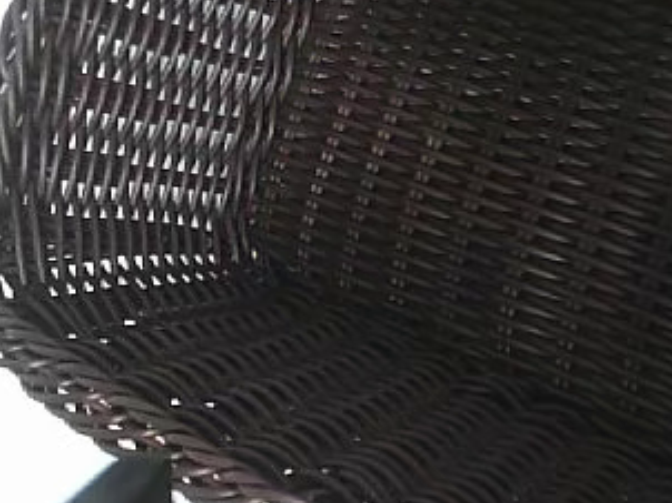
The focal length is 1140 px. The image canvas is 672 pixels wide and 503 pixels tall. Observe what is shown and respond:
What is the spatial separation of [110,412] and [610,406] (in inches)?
5.24

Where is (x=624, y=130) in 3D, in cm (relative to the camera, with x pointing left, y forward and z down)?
(-8.3, 32.4, -3.5)

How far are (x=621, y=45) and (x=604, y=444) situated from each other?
11.6cm

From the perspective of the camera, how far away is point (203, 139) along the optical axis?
0.383 metres

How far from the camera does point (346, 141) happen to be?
0.376 meters

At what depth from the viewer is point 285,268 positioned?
38.2cm

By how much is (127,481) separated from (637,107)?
9.65 inches

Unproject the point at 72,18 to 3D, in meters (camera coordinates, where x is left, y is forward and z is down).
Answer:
(0.079, 0.351, -0.070)

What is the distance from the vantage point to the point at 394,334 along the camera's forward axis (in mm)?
349

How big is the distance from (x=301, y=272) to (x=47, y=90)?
9.7 centimetres

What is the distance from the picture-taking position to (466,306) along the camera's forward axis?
1.115 ft

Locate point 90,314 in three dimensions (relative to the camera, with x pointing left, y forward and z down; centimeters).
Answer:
(7.2, 34.5, 1.9)

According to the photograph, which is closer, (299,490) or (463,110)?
(299,490)

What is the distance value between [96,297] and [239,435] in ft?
0.322

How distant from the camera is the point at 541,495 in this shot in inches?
10.64

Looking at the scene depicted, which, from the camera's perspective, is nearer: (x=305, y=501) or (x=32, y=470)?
(x=305, y=501)

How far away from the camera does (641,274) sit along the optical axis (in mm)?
313

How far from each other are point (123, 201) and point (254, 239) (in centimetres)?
4.8

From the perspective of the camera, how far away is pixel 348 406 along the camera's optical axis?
0.988 feet

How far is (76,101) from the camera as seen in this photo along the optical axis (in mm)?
358

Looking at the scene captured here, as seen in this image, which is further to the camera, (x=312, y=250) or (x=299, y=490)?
(x=312, y=250)
